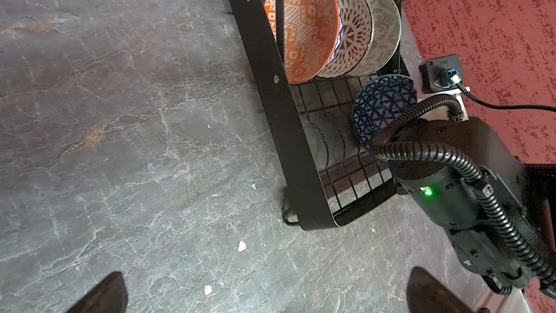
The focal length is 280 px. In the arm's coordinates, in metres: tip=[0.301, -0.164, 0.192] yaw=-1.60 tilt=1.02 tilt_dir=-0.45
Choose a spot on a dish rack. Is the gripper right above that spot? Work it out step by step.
Dish rack: pixel (341, 183)
Going straight down, the gripper lands at: (139, 272)
Offset right in the picture: about 0.254 m
Offset up in the picture: about 0.100 m
Picture right, in the arm's axes = (cos(yaw), sin(yaw)) = (cos(-1.60), sin(-1.60)) = (-0.029, -1.000)
Picture up, in the arm's axes = (-sin(yaw), cos(yaw)) = (1.000, -0.029)
Move = offset right * picture right + offset up * picture up = 0.254 * (-0.029, -1.000) + 0.100 * (1.000, -0.029) = (0.093, -0.257) m
Goal = tip + move = (0.301, -0.164) + (0.093, -0.257) = (0.394, -0.421) m
Length of the move = sqrt(0.093^2 + (-0.257)^2) = 0.273 m
Lined up (within 0.02 m)? 0.273 >= 0.02, so no
